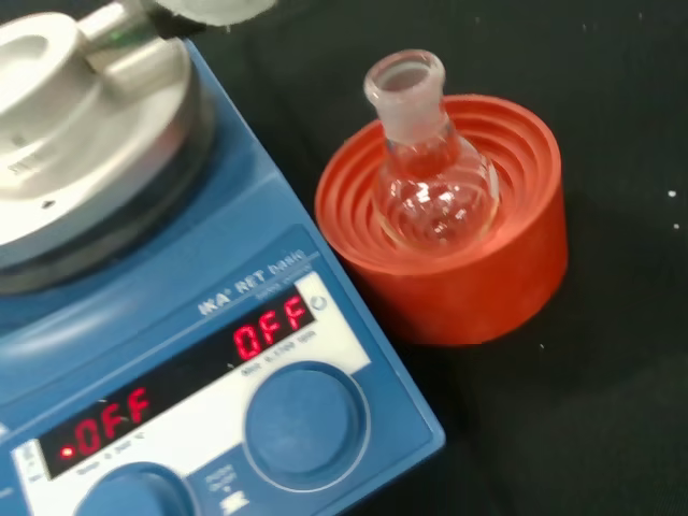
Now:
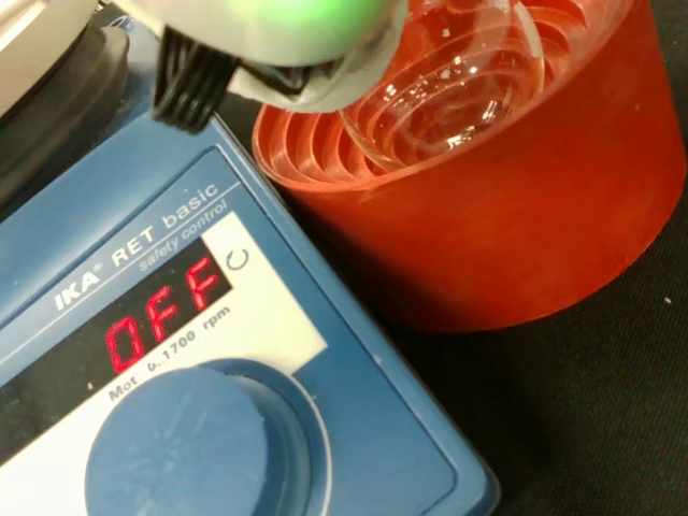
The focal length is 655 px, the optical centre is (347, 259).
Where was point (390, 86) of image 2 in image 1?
[404, 190]
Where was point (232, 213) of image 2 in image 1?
[315, 273]
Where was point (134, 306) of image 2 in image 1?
[252, 320]
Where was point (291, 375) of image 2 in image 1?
[350, 375]
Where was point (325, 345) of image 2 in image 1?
[369, 361]
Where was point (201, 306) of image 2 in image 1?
[295, 327]
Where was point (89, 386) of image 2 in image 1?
[229, 365]
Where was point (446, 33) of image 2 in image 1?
[445, 174]
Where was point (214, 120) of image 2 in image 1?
[299, 205]
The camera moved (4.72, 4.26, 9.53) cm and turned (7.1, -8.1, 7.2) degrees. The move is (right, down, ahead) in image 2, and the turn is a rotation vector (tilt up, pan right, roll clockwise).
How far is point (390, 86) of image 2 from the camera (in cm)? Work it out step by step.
Match in image 1: (404, 190)
Lens distortion: small
Corrected for the turn = (404, 190) rotated by (-7.1, 8.1, -7.2) degrees = (494, 258)
Shift in y = 258 - 86 = 172 px
Pixels from centre = 258 - 259 = -1 px
Depth = (focal length * move down - pixels from centre * move ahead) / shift = (655 * 4.26 - (-1) * 9.53) / 172 = (2790.3 - (-9.53)) / 172 = 2799.83 / 172 = 16.3 cm
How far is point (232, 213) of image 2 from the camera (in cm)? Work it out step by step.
Match in image 1: (315, 273)
Lens distortion: small
Corrected for the turn = (315, 273) rotated by (-7.1, 8.1, -7.2) degrees = (415, 353)
Shift in x = 415 - 232 = 183 px
Pixels from centre = 415 - 347 = 68 px
Depth = (focal length * move right - pixels from centre * move ahead) / shift = (655 * 4.72 - 68 * 9.53) / 183 = (3091.6 - 648.04) / 183 = 2443.56 / 183 = 13.4 cm
